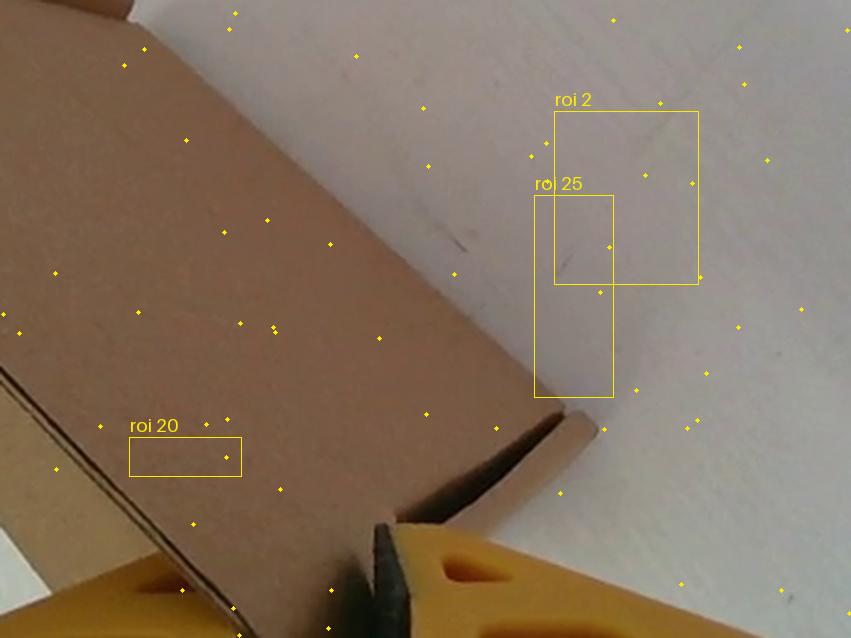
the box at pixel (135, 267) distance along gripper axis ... 1.6 inches
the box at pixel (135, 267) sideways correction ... 1.1 inches to the left
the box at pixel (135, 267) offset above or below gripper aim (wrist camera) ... 0.5 inches up
